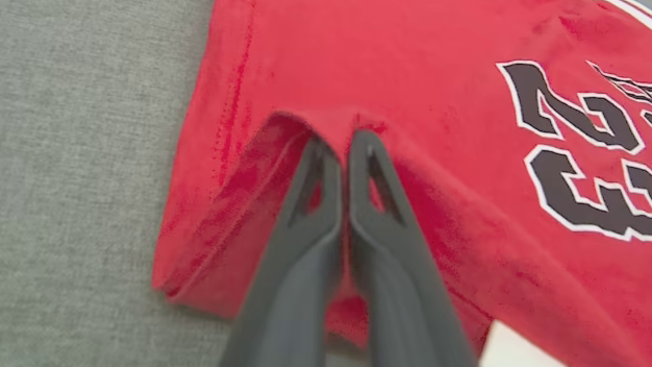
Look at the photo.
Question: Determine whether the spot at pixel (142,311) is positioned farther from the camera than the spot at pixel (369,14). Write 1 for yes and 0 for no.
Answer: 0

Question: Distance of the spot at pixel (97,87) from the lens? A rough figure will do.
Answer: 17 cm

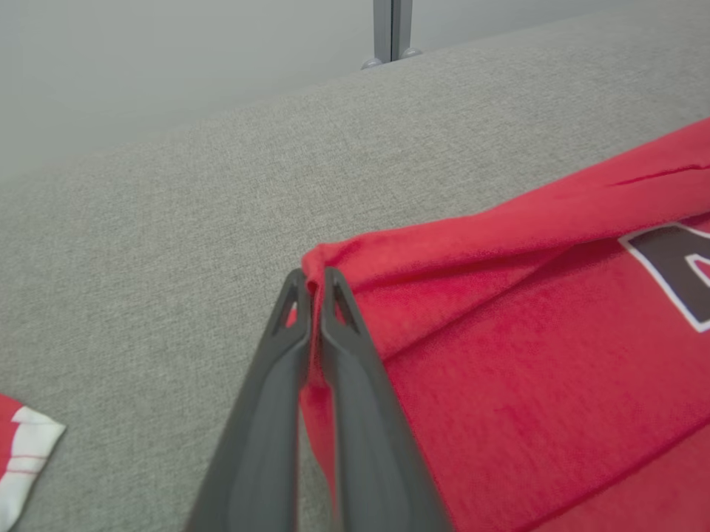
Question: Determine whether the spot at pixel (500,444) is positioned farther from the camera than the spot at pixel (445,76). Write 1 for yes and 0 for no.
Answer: 0

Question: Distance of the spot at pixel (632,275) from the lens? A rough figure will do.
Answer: 15 cm

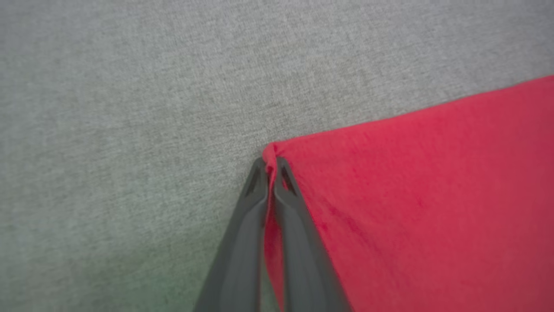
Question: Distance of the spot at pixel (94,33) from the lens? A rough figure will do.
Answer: 10 cm

